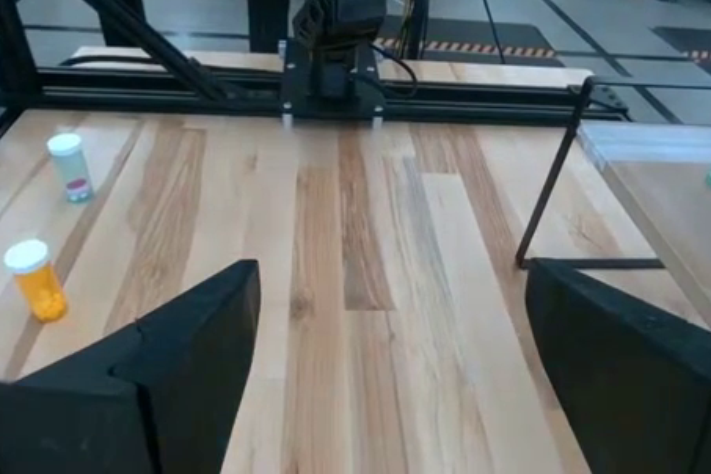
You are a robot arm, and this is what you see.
Q: How wide is the small medicine bottle at pixel (25, 256), for grasping purposes?
A: About 25 millimeters
Q: What's the range from the camera to the small medicine bottle at pixel (25, 256)?
A: About 340 millimeters
